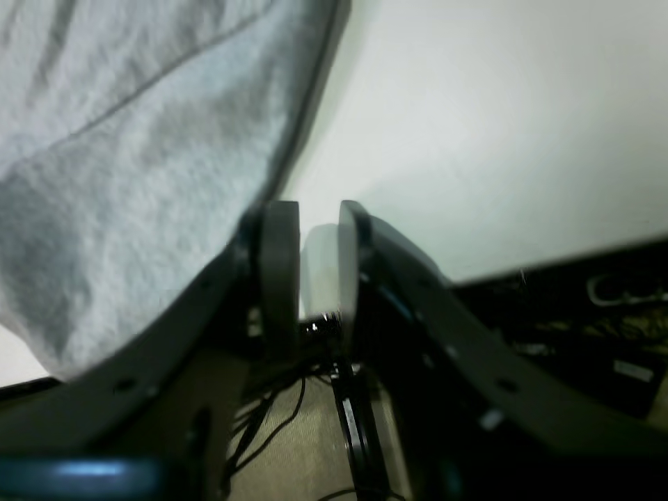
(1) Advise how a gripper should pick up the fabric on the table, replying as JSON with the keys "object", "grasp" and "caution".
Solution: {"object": "cloth", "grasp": "pinch a raised fold or a loose edge between the fingers", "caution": "lift slowly so it doesn't slip out, and avoid pressing hard into the table"}
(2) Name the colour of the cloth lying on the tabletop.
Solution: Grey
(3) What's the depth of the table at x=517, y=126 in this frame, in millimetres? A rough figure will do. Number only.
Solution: 108
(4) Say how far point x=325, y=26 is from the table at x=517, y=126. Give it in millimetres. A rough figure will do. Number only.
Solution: 74
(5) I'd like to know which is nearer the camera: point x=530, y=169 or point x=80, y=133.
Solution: point x=530, y=169
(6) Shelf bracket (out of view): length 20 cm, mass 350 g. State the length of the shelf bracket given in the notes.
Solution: 20 cm
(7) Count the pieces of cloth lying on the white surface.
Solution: One
